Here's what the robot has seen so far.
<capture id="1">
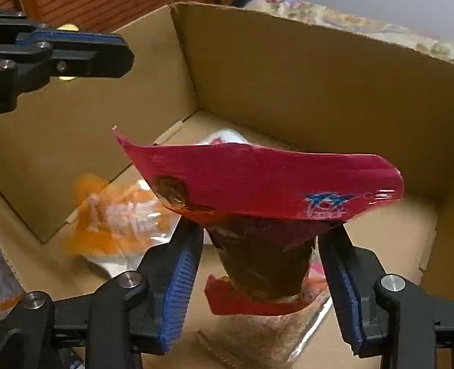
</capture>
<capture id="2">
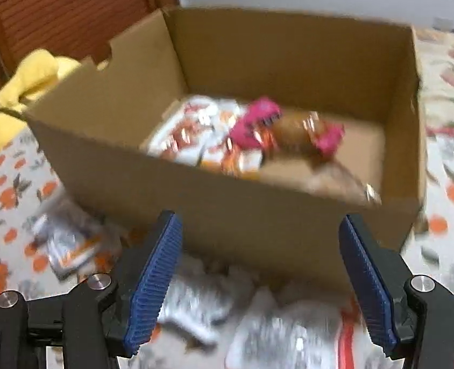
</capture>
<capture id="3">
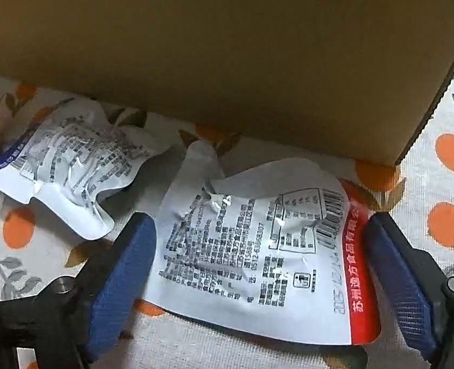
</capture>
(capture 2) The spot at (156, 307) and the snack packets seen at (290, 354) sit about 147 mm from each other.
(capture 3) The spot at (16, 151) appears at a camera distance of 140 mm.
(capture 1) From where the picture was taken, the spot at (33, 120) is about 228 mm away.
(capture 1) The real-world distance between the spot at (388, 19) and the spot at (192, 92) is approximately 1845 mm.
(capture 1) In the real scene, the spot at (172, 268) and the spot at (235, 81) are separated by 246 mm, point to point.
